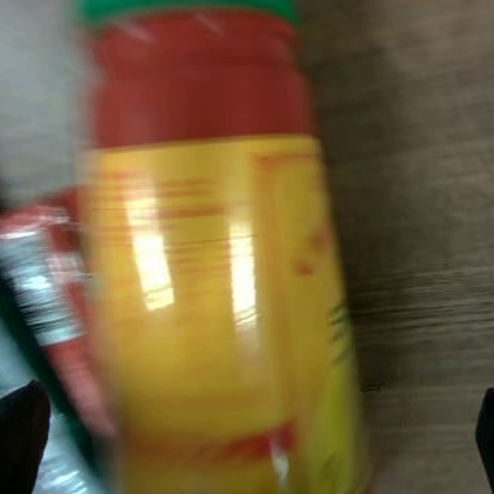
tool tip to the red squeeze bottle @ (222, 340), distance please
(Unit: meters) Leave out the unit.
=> 0.029
